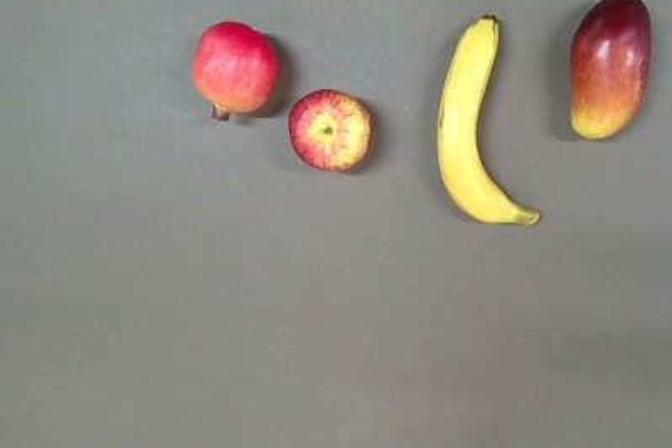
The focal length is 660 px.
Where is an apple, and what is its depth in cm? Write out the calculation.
Position in the image: (327, 120)
Opposite edges: (290, 130), (371, 130)
Size in pixels = 371 - 290 = 81 px
Real size ≈ 7.1 cm
Depth = focal length * real size / size in pixels = 660 * 7.1 / 81 = 57.9 cm
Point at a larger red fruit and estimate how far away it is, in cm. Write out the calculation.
Position in the image: (612, 41)
Opposite edges: (571, 64), (649, 64)
Size in pixels = 649 - 571 = 78 px
Real size ≈ 6.4 cm
Depth = focal length * real size / size in pixels = 660 * 6.4 / 78 = 54.2 cm
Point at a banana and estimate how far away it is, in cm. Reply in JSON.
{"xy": [474, 191], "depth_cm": 59.6}
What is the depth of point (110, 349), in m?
0.698
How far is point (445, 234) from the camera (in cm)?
64.0
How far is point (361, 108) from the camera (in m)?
0.577
